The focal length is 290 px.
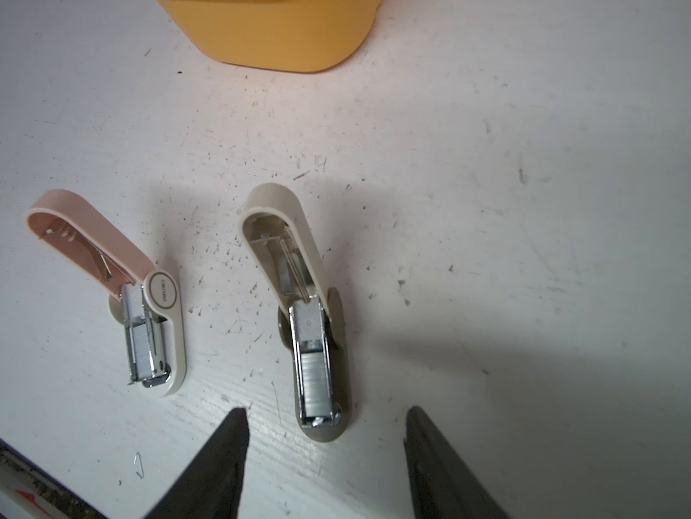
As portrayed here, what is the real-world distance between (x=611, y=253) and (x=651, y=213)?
2.5 cm

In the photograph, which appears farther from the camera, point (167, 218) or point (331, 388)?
point (167, 218)

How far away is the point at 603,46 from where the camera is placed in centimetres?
16.4

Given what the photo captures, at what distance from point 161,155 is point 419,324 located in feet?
0.681

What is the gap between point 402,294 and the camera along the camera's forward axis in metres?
0.153

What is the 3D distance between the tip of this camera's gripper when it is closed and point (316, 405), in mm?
42

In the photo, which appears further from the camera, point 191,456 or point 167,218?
point 167,218

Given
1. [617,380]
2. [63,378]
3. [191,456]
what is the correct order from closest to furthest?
[617,380] → [191,456] → [63,378]

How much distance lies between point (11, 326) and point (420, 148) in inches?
12.03

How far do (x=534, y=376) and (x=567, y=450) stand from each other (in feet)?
0.092

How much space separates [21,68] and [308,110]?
1.040 ft

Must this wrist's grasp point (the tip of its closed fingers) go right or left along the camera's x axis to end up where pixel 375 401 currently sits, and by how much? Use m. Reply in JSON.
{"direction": "right", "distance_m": 0.022}

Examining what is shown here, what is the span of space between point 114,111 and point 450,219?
27.0cm

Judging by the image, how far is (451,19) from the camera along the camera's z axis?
0.606 feet

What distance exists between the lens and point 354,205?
0.168 metres

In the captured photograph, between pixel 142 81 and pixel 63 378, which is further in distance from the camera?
pixel 142 81

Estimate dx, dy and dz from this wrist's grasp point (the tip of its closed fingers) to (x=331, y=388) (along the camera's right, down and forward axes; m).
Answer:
(0.000, 0.006, 0.040)

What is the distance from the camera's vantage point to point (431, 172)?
16.5 cm

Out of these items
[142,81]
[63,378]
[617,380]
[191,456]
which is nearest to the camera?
[617,380]

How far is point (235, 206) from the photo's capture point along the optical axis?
183mm

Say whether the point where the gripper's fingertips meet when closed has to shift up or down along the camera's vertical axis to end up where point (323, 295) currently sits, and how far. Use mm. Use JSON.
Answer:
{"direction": "up", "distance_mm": 34}

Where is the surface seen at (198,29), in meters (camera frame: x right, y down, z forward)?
(-0.094, -0.137, 0.176)

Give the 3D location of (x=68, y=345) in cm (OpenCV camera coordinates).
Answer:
(-18.6, 5.4, 18.3)

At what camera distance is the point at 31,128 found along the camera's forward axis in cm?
24.0

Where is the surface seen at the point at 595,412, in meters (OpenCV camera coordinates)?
(0.104, 0.060, 0.129)

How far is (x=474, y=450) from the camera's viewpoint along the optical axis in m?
0.133

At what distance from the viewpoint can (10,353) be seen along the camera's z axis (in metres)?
0.191
